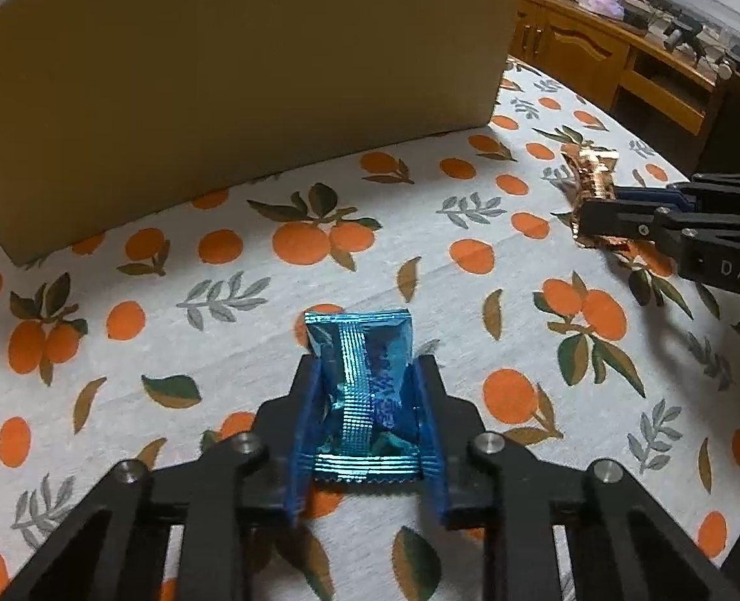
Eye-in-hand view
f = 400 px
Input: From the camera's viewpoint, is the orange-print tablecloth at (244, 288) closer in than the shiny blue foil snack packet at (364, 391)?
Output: nope
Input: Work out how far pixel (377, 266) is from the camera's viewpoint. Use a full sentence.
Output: Seen from the camera, pixel (377, 266) lies at a depth of 16.2 centimetres.
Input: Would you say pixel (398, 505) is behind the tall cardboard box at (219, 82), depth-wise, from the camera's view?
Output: nope
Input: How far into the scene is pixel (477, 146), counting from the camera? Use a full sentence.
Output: Looking through the camera, pixel (477, 146) is about 22.6 centimetres away.
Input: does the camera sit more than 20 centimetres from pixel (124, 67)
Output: nope
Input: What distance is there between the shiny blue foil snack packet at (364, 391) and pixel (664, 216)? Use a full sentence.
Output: distance from the shiny blue foil snack packet at (364, 391) to pixel (664, 216) is roughly 13.8 centimetres
